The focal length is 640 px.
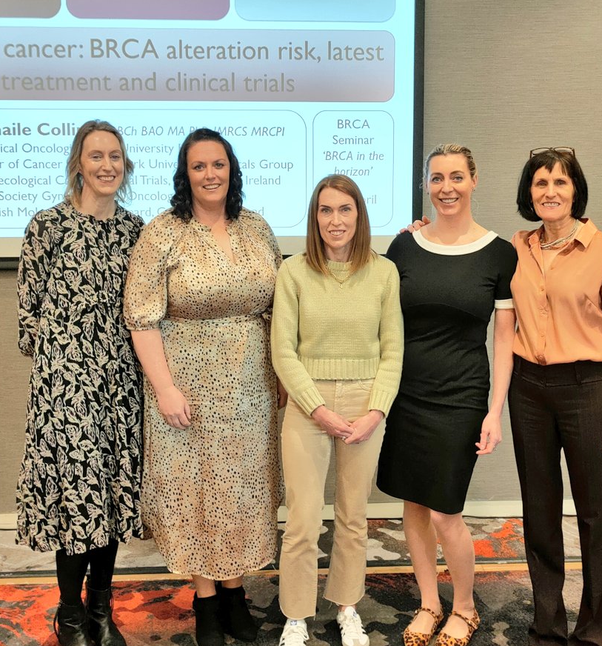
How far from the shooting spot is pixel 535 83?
276 cm

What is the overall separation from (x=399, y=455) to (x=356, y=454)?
146 millimetres

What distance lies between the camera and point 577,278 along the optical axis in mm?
1716

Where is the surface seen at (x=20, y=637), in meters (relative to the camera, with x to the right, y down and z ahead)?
(-0.90, 1.01, 2.09)

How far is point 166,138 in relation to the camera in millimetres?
2687

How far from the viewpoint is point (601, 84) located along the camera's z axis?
2.76m

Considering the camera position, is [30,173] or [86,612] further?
[30,173]

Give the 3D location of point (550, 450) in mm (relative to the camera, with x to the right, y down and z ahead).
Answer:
(717, 365, 1829)

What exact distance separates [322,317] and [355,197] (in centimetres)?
36

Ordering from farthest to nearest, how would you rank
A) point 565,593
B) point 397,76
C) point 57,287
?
point 397,76, point 565,593, point 57,287

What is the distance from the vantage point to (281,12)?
2.65 metres

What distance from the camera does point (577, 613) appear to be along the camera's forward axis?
2172 mm

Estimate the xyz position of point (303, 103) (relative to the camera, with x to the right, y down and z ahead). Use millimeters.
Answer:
(13, -928, 2710)

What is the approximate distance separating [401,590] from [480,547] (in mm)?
487

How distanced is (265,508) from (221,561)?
7.9 inches

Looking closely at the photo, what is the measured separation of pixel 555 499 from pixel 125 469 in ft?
4.14

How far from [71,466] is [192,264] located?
0.66m

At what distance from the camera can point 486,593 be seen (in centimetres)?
231

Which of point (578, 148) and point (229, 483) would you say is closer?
point (229, 483)

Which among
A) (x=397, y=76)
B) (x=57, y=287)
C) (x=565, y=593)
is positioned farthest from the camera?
(x=397, y=76)

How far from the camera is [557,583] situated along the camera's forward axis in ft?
6.18

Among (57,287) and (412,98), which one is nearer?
(57,287)

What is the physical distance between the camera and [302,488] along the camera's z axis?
6.20 feet
